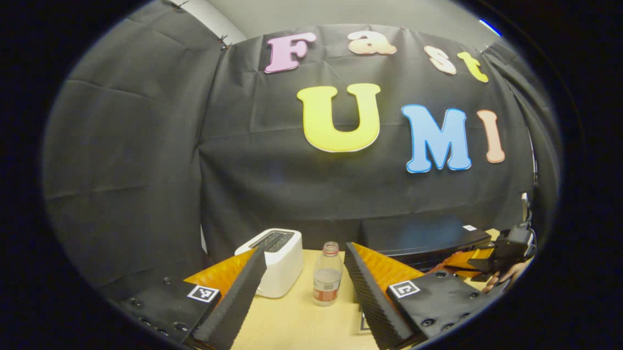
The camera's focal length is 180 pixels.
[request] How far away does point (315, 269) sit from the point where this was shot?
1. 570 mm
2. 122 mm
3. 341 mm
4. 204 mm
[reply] 3. 341 mm
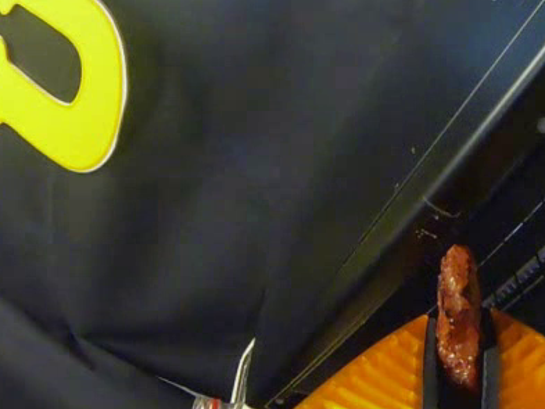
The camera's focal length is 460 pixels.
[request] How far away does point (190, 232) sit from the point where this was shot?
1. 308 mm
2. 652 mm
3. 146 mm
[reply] 2. 652 mm
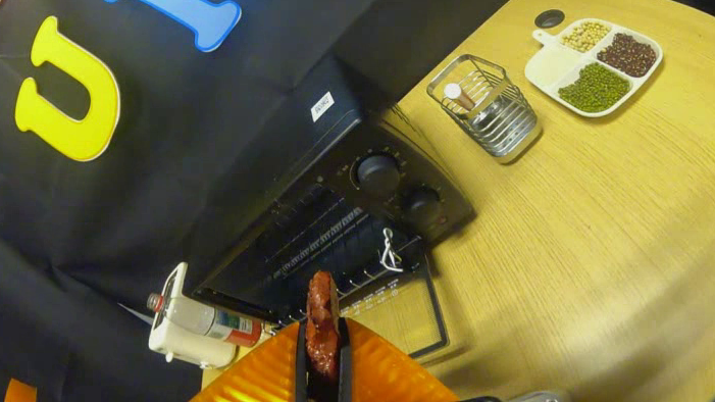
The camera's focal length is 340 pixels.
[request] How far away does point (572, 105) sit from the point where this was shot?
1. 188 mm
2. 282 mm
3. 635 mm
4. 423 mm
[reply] 2. 282 mm
